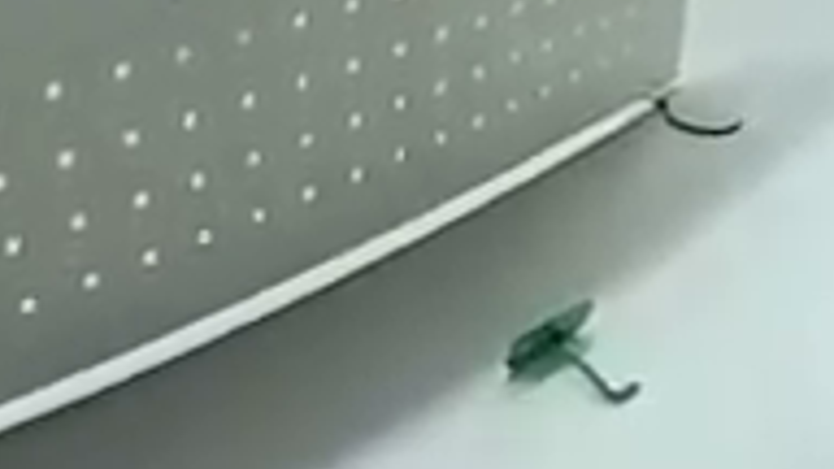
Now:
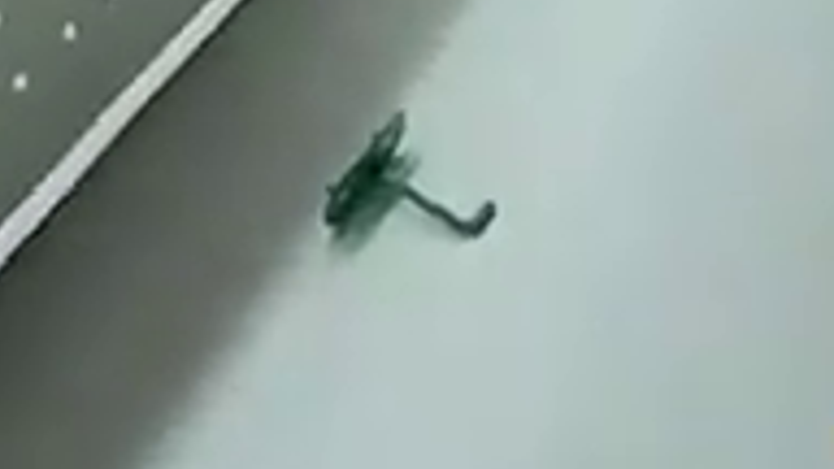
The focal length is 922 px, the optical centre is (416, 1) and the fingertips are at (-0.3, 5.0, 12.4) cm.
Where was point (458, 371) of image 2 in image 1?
out of view
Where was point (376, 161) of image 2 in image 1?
[560, 331]
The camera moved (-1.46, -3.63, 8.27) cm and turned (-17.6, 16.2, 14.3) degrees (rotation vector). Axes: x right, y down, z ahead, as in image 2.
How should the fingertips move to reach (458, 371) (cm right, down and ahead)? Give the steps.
In image 1: out of view, so can't triangulate
Depth by eye ≈ 24.1 cm
Right of the camera ≈ 1.2 cm
Down from the camera ≈ 10.3 cm
From the fingertips = (right, down, depth) − fingertips = (1.2, 10.3, 24.1) − (-0.3, 5.0, 12.4) = (1.5, 5.3, 11.7) cm
Is that point where the fingertips would close? no
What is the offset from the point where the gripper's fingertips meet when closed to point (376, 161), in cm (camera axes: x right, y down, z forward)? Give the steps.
In image 1: (560, 331)
Lens distortion: too large to triangulate
Depth by eye ≈ 28.9 cm
Right of the camera = (x − centre x) × depth ÷ focal length = (376 − 416) × 28.9 ÷ 922 = -1.3 cm
Down from the camera = (y − centre y) × depth ÷ focal length = (161 − 1) × 28.9 ÷ 922 = 5.0 cm
From the fingertips = (right, down, depth) − fingertips = (-1.3, 5.0, 28.9) − (-0.3, 5.0, 12.4) = (-1.0, 0.0, 16.5) cm
Is that point where the fingertips would close? no
